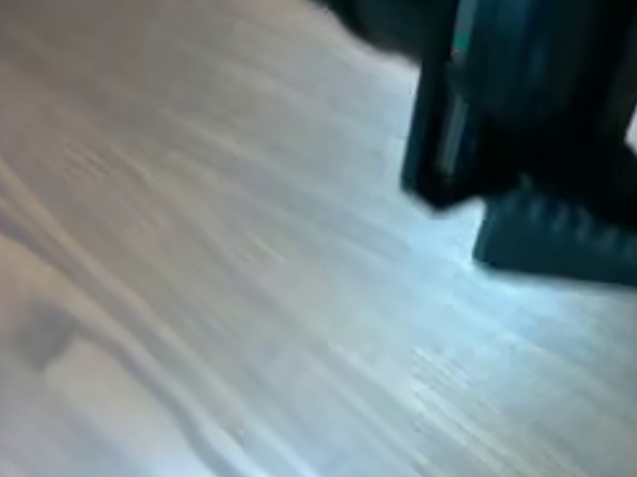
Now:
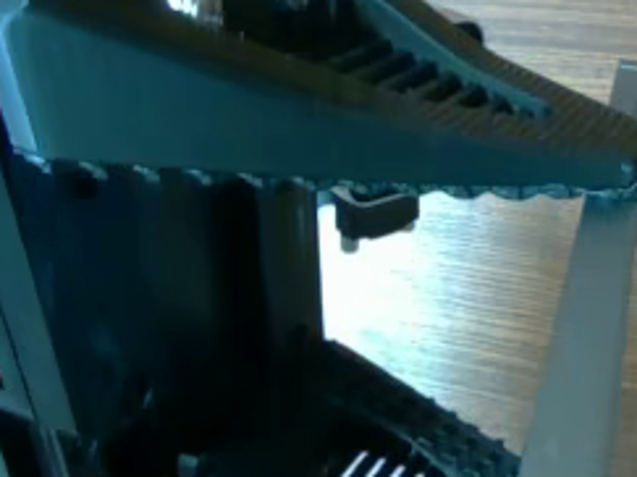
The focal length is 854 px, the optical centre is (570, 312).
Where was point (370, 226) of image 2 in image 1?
out of view
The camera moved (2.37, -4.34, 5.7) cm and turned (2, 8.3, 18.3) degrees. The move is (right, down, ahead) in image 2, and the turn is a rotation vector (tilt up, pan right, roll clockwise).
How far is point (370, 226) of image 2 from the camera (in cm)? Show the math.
Match in image 1: out of view, so can't triangulate
Depth by eye ≈ 21.8 cm
